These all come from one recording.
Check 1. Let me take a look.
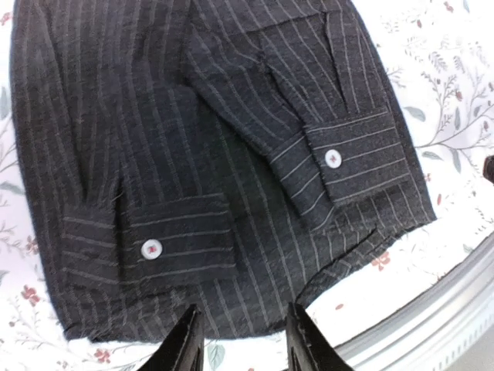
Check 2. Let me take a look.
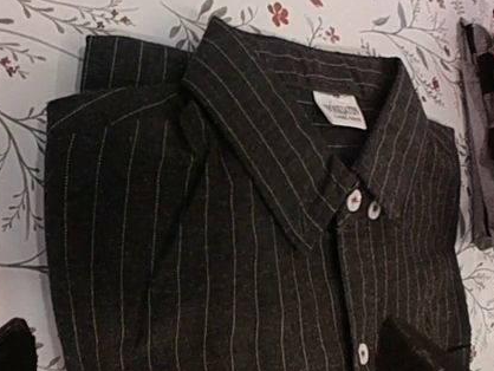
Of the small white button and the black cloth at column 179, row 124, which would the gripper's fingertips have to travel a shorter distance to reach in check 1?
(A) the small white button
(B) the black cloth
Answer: (A)
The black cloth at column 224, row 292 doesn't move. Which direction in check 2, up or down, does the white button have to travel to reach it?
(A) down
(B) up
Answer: (A)
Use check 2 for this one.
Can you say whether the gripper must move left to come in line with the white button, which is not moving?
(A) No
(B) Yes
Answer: (A)
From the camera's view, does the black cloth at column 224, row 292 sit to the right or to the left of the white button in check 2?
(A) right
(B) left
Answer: (B)
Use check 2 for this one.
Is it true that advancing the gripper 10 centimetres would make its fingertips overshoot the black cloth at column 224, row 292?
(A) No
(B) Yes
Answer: (B)
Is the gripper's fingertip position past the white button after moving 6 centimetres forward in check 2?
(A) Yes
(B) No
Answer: (B)
